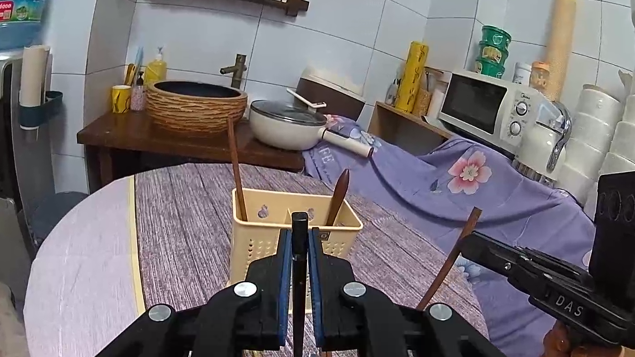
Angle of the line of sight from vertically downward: 67 degrees
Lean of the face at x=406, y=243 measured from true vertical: 90 degrees
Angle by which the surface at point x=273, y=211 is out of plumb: 5 degrees
